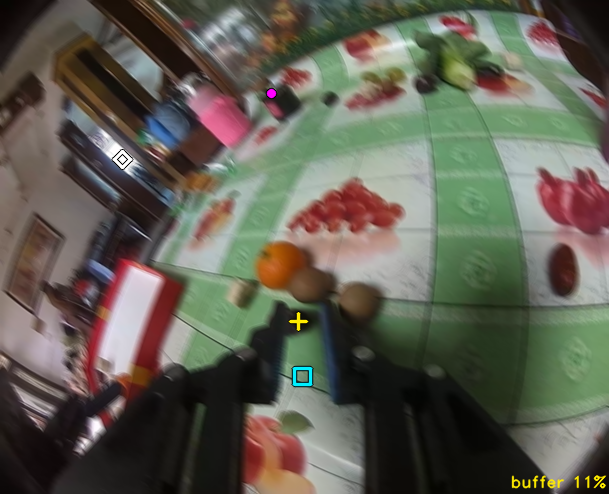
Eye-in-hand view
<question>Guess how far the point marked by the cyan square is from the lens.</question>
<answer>126 mm</answer>
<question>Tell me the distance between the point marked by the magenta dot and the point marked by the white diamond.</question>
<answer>4615 mm</answer>
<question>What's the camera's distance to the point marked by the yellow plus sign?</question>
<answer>143 mm</answer>
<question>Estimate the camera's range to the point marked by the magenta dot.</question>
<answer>341 mm</answer>
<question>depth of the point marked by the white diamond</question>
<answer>3193 mm</answer>
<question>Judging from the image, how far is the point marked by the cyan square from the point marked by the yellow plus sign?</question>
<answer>35 mm</answer>
